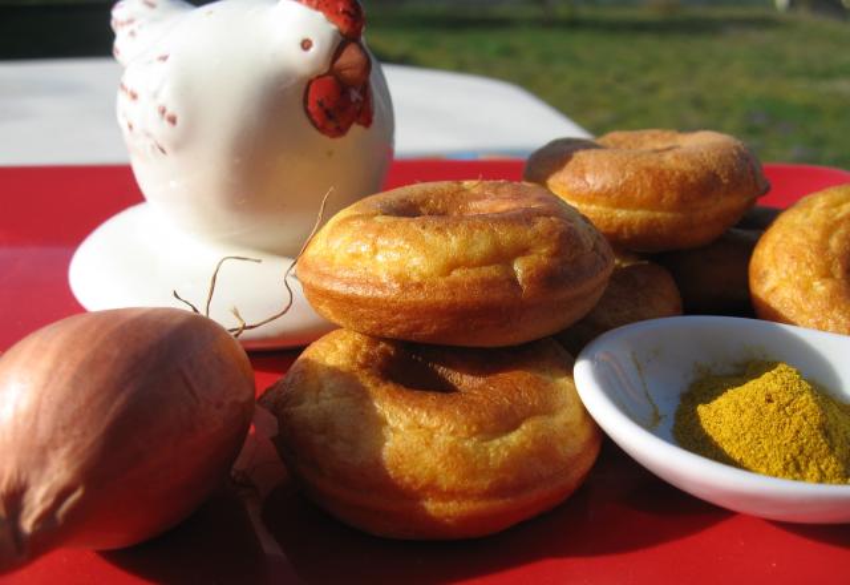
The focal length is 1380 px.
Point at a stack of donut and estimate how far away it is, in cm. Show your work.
Pixel: (444, 359)
Endpoints: (385, 535), (502, 181)
Apparent size = √((502 - 385)² + (535 - 181)²) = 373 px
Actual size ≈ 7.8 cm
Depth = focal length × actual size / apparent size = 1380 × 7.8 / 373 = 28.9 cm
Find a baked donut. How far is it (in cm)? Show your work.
Pixel: (433, 434)
Endpoints: (279, 423), (598, 444)
Apparent size = √((598 - 279)² + (444 - 423)²) = 320 px
Actual size ≈ 6.5 cm
Depth = focal length × actual size / apparent size = 1380 × 6.5 / 320 = 28.0 cm
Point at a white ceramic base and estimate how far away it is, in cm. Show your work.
Pixel: (187, 270)
Endpoints: (79, 249), (334, 326)
Apparent size = √((334 - 79)² + (326 - 249)²) = 266 px
Actual size ≈ 7.1 cm
Depth = focal length × actual size / apparent size = 1380 × 7.1 / 266 = 36.8 cm
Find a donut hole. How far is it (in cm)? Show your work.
Pixel: (416, 209)
Endpoints: (381, 208), (458, 213)
Apparent size = √((458 - 381)² + (213 - 208)²) = 77 px
Actual size ≈ 1.8 cm
Depth = focal length × actual size / apparent size = 1380 × 1.8 / 77 = 32.3 cm
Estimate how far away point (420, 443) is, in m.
0.279
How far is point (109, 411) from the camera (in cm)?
25.8
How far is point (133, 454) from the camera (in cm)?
26.0
